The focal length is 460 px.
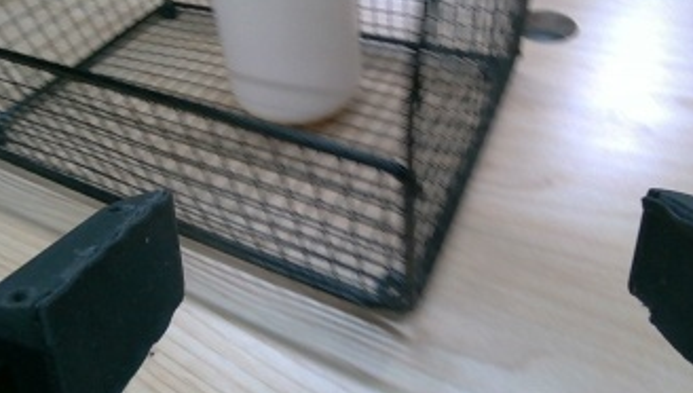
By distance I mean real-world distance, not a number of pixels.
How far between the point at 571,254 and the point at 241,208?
168 mm

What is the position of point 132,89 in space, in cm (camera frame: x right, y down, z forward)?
(-7.8, -3.9, 16.8)

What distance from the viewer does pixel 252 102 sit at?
0.896 ft

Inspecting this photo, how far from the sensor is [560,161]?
0.828 feet

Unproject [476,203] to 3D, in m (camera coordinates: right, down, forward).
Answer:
(0.069, 0.004, 0.240)

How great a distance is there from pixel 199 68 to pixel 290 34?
0.494 feet

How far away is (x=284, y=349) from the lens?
8.00 inches

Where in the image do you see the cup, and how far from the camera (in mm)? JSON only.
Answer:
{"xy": [284, 22], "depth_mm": 229}

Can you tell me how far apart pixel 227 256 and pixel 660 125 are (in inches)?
10.18

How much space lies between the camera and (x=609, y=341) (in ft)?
0.61

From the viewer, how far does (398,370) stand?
19.1cm

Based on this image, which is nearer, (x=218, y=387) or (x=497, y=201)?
(x=218, y=387)

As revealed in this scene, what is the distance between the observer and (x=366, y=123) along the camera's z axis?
0.29 meters

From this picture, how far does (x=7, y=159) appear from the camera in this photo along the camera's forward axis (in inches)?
12.10

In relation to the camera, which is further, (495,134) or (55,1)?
(55,1)

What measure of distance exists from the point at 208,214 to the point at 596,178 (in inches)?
8.40

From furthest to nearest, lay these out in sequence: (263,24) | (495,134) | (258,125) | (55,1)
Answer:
(55,1) → (495,134) → (263,24) → (258,125)

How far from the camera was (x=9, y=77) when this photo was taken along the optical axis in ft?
1.26
